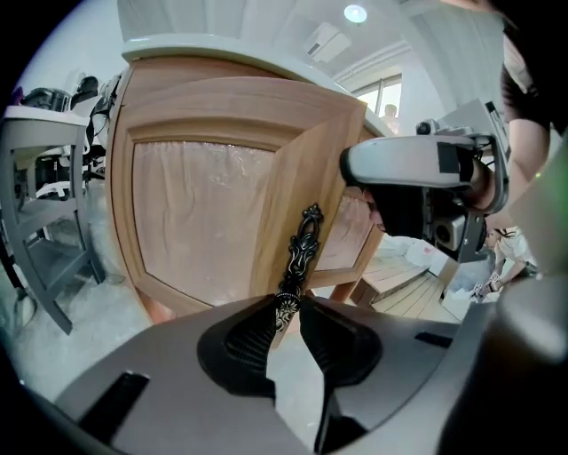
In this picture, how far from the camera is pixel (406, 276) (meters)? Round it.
0.89

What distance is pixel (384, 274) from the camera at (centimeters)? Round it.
86

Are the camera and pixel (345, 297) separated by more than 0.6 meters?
No.

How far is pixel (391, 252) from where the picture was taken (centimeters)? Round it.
126

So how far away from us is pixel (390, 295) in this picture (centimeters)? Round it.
76

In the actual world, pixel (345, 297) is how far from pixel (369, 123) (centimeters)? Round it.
48

